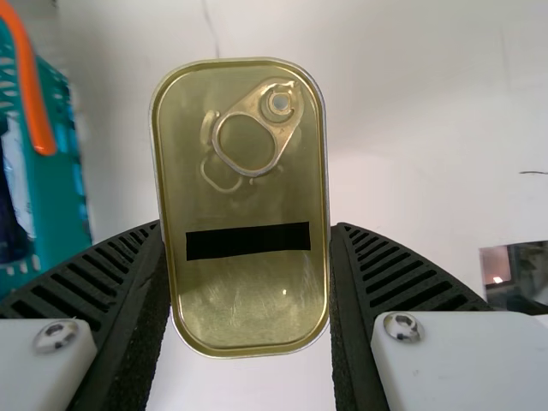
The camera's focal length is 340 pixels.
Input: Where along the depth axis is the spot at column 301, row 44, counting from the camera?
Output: The z-distance from the camera to the spot at column 301, row 44 is 270 millimetres.
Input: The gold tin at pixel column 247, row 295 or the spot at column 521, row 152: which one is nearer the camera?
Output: The gold tin at pixel column 247, row 295 and the spot at column 521, row 152 differ in depth, and the closer of them is the gold tin at pixel column 247, row 295.
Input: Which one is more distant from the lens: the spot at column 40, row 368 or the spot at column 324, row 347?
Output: From the camera's viewpoint, the farther of the spot at column 40, row 368 and the spot at column 324, row 347 is the spot at column 324, row 347.
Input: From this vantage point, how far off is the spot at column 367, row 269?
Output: The spot at column 367, row 269 lies at roughly 95 millimetres from the camera.
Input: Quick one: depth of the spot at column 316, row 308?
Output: The camera is separated from the spot at column 316, row 308 by 116 millimetres.
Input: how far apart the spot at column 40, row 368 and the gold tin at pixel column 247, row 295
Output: From the spot at column 40, row 368 to the gold tin at pixel column 247, row 295 it is 64 millimetres.
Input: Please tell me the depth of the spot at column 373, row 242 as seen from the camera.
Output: The spot at column 373, row 242 is at a depth of 108 millimetres.
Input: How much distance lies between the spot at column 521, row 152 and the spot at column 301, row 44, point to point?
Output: Taking depth into account, the spot at column 521, row 152 and the spot at column 301, row 44 are 200 millimetres apart.
